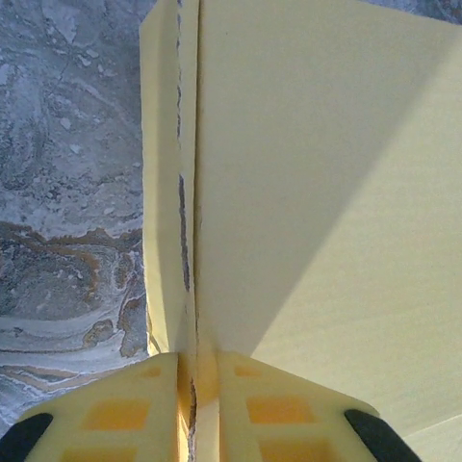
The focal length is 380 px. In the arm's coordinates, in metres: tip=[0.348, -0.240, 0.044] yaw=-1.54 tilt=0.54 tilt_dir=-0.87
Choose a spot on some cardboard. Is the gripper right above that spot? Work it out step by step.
Cardboard: pixel (324, 137)
Spot straight below the gripper: (159, 337)
Offset right in the picture ≈ 0.053 m
Offset up in the picture ≈ 0.060 m
Picture right, in the arm's axes = (cos(yaw), sin(yaw)) = (cos(-1.54), sin(-1.54)) = (0.031, -1.000)
Picture up, in the arm's axes = (-sin(yaw), cos(yaw)) = (1.000, 0.031)
Move = offset right × picture right + offset up × picture up = 0.053 × (0.031, -1.000) + 0.060 × (1.000, 0.031) = (0.062, -0.051) m
New position = tip + move = (0.348, -0.240) + (0.062, -0.051) = (0.410, -0.291) m
Distance to move = √(0.062² + (-0.051)²) = 0.080 m
Lined up (within 0.02 m)? 0.080 ≥ 0.02, so no
